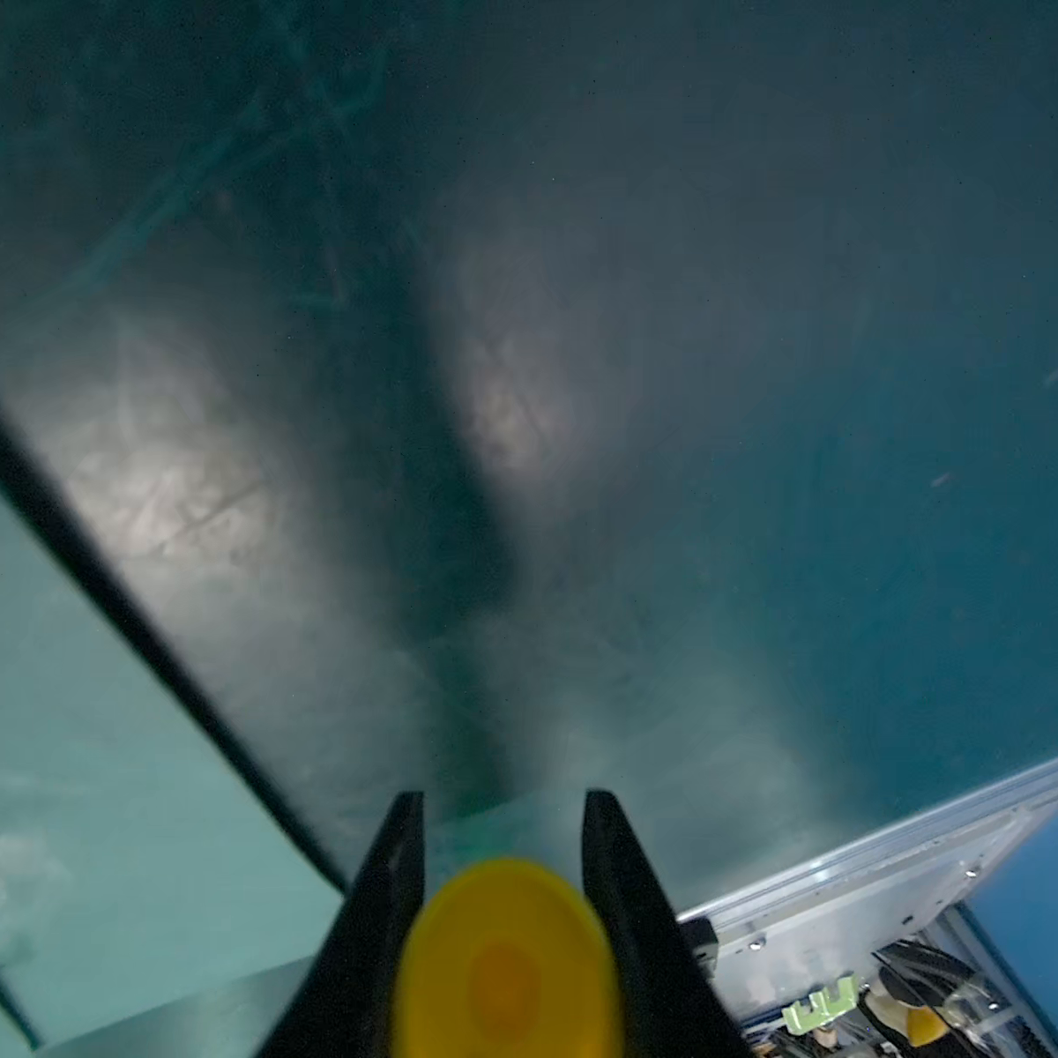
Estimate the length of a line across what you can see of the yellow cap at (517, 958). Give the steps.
Physical size ≈ 2.6 cm
Edge pixels: (401, 958), (612, 958)
Apparent size = 612 - 401 = 211 px
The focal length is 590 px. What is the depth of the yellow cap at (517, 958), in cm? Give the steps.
Depth = focal length · physical size / apparent size = 590 · 2.6 / 211 = 7.3 cm
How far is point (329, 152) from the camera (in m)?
0.063
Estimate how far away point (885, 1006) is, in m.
0.547
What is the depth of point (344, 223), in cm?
6.8
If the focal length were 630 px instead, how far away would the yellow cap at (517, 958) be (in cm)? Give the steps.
Depth = focal length · physical size / apparent size = 630 · 2.6 / 211 = 7.8 cm
